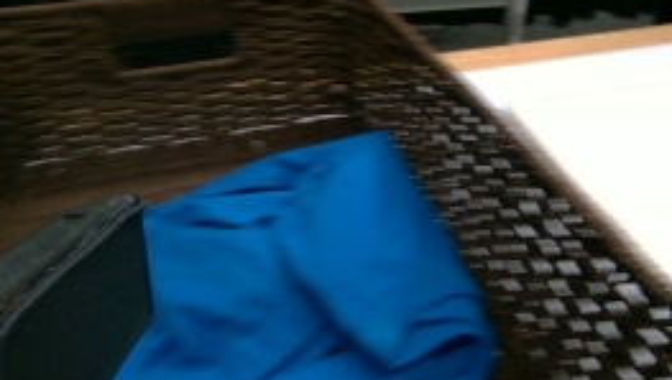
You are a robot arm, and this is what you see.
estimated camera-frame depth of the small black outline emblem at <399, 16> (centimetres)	small black outline emblem not found
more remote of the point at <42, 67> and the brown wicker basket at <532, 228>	point at <42, 67>
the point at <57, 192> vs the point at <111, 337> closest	point at <111, 337>
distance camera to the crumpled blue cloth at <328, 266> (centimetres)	24.5
